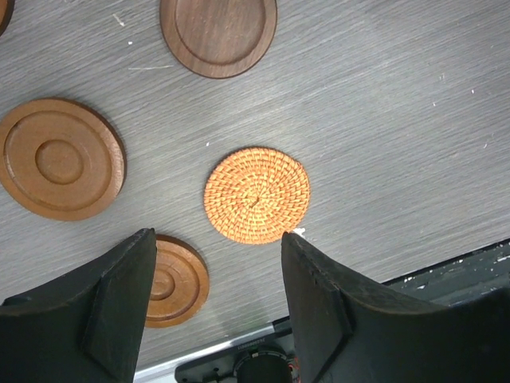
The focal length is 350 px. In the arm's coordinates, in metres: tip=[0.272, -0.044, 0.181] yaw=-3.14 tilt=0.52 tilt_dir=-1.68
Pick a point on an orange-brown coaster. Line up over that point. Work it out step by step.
Orange-brown coaster: pixel (256, 191)
Spot straight below the gripper: (208, 148)
Error right in the picture ~ 0.045 m
Error up in the picture ~ -0.041 m
Picture right, in the arm's axes = (cos(yaw), sin(yaw)) = (cos(-3.14), sin(-3.14)) = (-1.000, -0.002)
Picture up, in the arm's axes = (-sin(yaw), cos(yaw)) = (0.002, -1.000)
Move = error right * picture right + error up * picture up = 0.045 * (-1.000, -0.002) + (-0.041) * (0.002, -1.000) = (-0.045, 0.041) m
Target = tip + move = (0.272, -0.044) + (-0.045, 0.041) = (0.227, -0.003) m
Length of the move = sqrt((-0.045)**2 + 0.041**2) = 0.061 m
Already lined up (within 0.02 m)? 0.061 >= 0.02, so no
